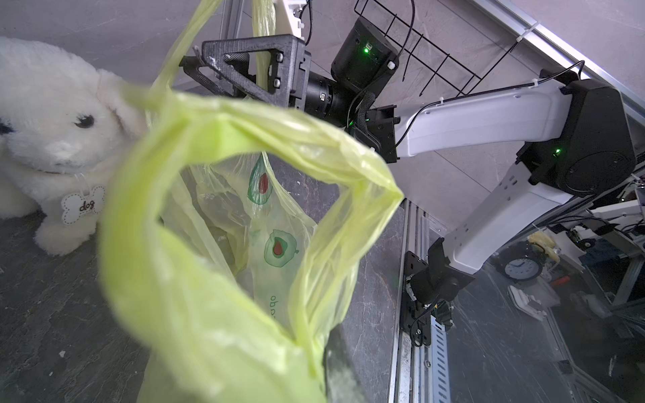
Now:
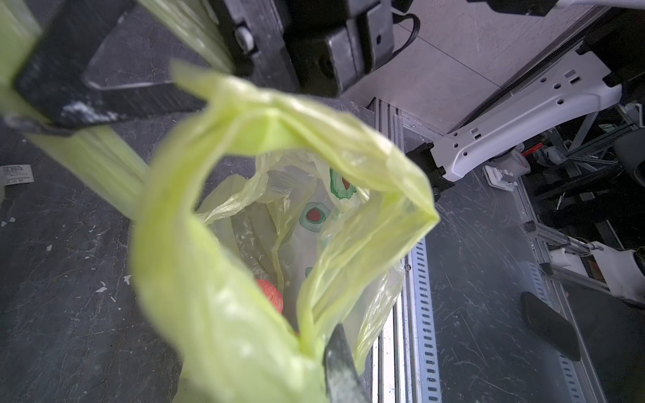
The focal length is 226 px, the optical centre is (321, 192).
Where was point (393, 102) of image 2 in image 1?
[421, 206]
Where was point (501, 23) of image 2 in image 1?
[514, 164]
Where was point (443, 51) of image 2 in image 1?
[468, 175]
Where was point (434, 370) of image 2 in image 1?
out of view
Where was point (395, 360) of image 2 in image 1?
out of view
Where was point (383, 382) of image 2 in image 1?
out of view
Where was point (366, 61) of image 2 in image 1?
moved
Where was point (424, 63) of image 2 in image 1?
[451, 180]
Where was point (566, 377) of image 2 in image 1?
out of view
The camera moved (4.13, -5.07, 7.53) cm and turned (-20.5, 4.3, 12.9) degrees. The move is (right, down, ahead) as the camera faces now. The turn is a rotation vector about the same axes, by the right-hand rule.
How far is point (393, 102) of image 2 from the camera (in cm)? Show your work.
In image 1: (421, 206)
Lens distortion: small
With the camera's turn undone = (421, 206) rotated by (20.5, -4.3, -12.9) degrees = (398, 102)
Disparity in x = 398 - 393 = 5 px, too small to triangulate
Estimated depth: about 67.5 cm
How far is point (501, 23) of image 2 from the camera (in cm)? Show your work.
In image 1: (514, 164)
Lens distortion: small, but non-square pixels can throw off triangulation
Estimated depth: about 48.2 cm
